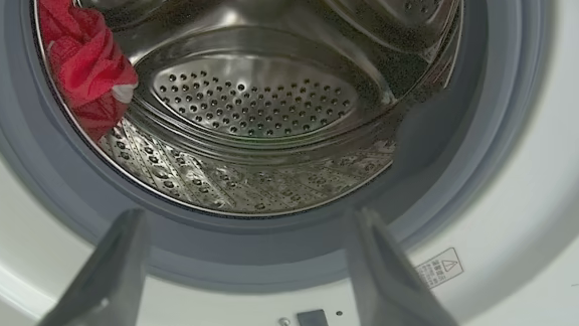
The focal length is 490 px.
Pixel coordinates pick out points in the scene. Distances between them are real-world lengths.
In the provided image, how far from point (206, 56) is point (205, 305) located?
443 mm

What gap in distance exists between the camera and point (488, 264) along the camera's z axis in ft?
1.164

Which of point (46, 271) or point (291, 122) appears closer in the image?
point (46, 271)

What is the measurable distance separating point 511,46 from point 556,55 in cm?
2.7

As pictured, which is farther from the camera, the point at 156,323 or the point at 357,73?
the point at 357,73

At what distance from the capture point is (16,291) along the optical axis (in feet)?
1.207

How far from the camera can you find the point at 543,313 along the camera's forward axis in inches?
13.96

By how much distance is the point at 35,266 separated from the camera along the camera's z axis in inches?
14.56

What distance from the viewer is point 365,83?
2.449 feet

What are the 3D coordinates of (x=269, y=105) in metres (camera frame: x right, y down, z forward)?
(-0.029, -0.087, 0.753)

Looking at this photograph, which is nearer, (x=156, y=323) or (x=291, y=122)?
(x=156, y=323)

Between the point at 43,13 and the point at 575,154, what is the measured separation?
39.0cm

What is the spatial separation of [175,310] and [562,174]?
0.294 meters

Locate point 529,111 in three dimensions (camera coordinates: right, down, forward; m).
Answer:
(0.142, -0.030, 0.305)

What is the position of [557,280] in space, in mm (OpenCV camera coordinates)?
(182, 80, 341)

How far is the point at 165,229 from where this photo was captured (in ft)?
1.303

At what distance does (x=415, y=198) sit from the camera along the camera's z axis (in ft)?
1.123

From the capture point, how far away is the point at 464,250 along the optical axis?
1.151 ft

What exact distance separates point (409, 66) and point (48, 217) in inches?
21.00

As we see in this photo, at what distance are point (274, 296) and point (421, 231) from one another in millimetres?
122

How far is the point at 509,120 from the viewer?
0.303 metres
